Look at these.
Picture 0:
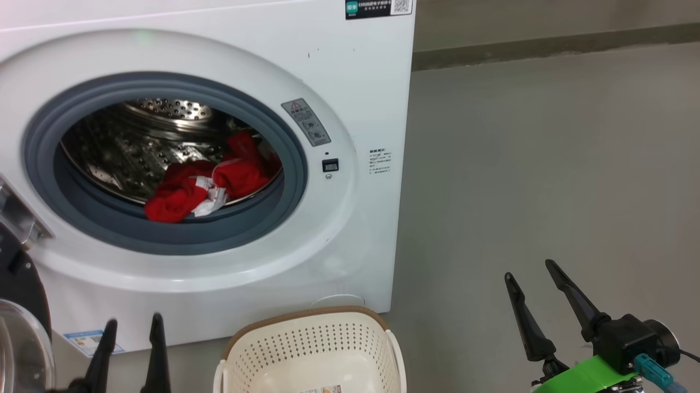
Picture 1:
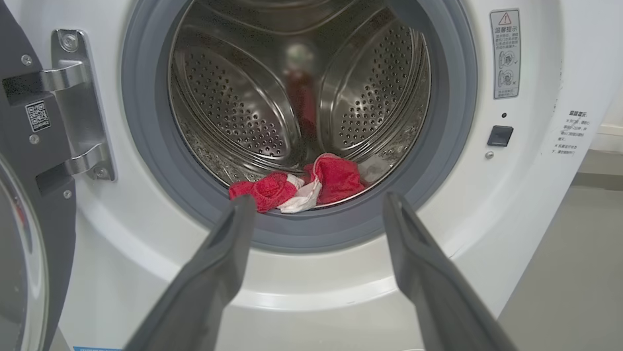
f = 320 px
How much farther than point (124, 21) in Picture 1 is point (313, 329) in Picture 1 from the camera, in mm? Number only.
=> 170
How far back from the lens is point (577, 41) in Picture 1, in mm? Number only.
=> 273
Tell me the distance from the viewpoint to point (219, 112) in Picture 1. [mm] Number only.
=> 693
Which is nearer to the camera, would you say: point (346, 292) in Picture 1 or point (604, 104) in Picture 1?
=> point (604, 104) in Picture 1
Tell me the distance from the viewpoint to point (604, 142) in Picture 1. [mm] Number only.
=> 1524
